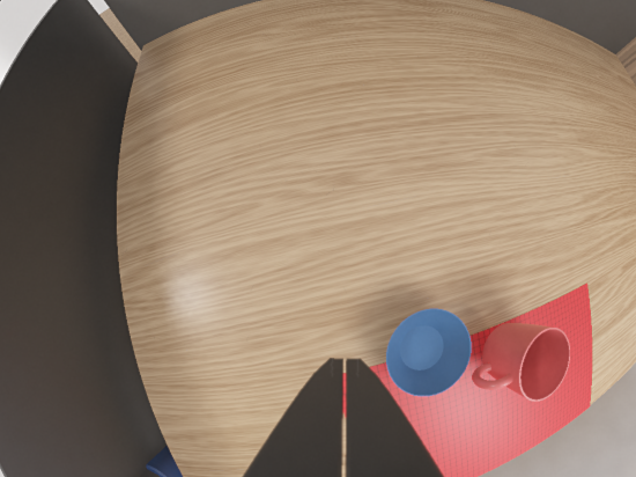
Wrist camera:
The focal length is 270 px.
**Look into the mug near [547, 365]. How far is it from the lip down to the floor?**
7.8 centimetres.

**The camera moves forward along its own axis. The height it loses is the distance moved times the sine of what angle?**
79 deg.

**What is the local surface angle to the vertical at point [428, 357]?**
90 deg.

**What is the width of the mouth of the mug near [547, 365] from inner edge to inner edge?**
7.6 centimetres.

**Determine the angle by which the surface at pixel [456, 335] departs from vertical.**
35 deg.

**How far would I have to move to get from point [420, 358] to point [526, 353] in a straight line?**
15.7 centimetres.

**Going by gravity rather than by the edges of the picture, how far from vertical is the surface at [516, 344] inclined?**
1 deg.

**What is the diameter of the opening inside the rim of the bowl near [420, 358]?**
9.1 centimetres.

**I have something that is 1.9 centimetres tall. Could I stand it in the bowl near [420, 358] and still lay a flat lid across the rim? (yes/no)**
Yes.

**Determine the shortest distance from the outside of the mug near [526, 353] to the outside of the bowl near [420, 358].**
1.5 centimetres.

